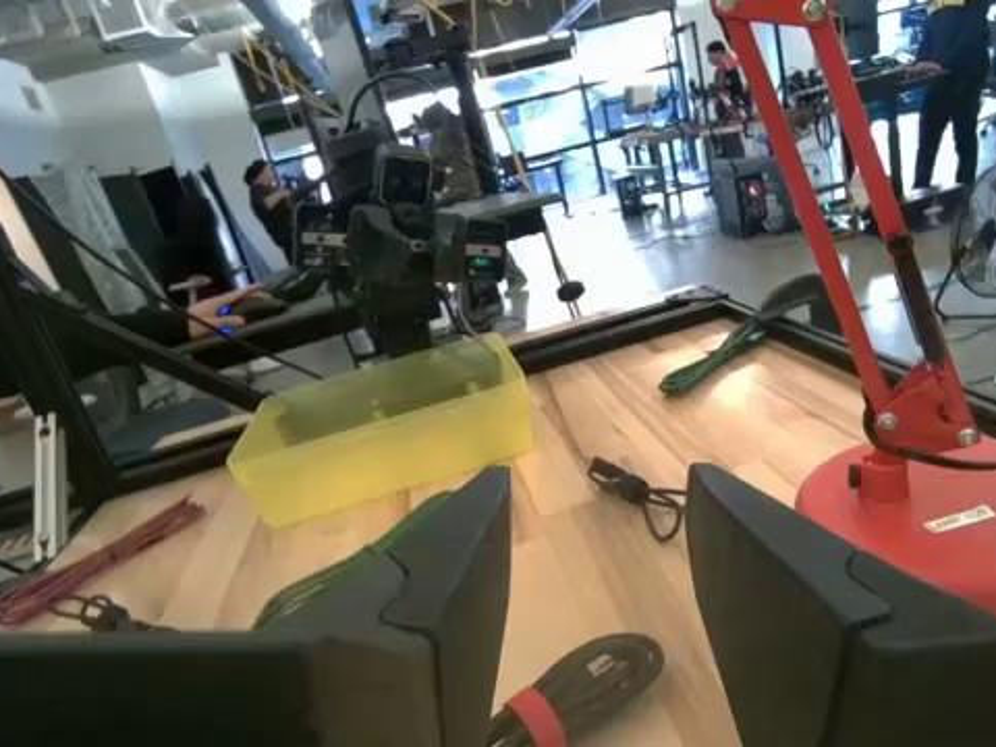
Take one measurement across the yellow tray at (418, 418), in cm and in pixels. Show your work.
Actual size ≈ 24.3 cm
Edge pixels: (233, 473), (525, 387)
Size in the image = √((525 − 233)² + (473 − 387)²) = 304 px
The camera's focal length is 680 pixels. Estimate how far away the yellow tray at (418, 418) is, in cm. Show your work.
Distance from the camera = focal length × actual size ÷ size in the image = 680 × 24.3 ÷ 304 = 54.4 cm
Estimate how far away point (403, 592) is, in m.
0.064
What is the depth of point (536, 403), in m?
0.684
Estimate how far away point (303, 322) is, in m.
1.172
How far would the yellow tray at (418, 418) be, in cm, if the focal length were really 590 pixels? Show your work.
Distance from the camera = focal length × actual size ÷ size in the image = 590 × 24.3 ÷ 304 = 47.2 cm
